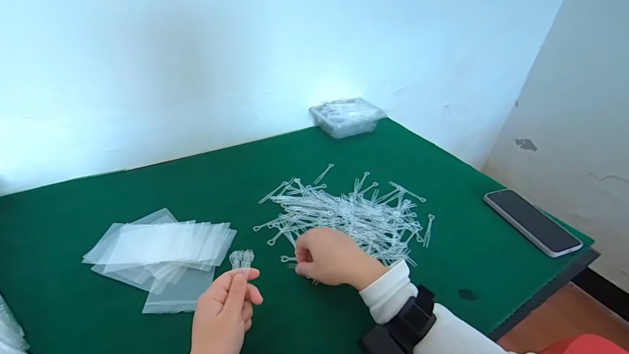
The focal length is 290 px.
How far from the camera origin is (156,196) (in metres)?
0.861

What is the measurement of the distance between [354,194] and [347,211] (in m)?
0.060

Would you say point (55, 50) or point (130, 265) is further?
point (55, 50)

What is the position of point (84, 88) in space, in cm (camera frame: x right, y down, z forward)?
(-55.3, -21.3, 70.5)

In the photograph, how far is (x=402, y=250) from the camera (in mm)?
485

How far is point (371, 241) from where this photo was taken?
1.627 feet

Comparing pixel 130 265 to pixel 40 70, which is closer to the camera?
pixel 130 265

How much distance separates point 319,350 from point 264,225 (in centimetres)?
21.9

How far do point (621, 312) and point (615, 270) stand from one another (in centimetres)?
18.5

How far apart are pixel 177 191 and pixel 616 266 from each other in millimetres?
1642

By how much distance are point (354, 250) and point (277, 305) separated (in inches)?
5.45

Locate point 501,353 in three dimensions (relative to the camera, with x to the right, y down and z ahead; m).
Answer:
(0.206, 0.194, 0.324)

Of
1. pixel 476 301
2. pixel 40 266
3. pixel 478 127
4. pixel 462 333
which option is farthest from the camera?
pixel 478 127

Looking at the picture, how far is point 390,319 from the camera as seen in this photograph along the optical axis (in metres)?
0.343

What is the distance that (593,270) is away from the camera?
3.992 ft

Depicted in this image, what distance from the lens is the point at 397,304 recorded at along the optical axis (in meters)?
0.341

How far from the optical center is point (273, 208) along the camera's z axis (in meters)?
0.556

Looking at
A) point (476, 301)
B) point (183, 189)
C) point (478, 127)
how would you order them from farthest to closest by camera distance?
point (478, 127) > point (183, 189) > point (476, 301)

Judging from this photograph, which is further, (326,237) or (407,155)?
(407,155)

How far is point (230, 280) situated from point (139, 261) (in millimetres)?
182

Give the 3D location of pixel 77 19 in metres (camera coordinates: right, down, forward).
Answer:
(-0.554, -0.368, 0.688)

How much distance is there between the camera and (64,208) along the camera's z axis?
712 millimetres

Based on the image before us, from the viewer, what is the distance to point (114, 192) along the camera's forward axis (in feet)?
2.625
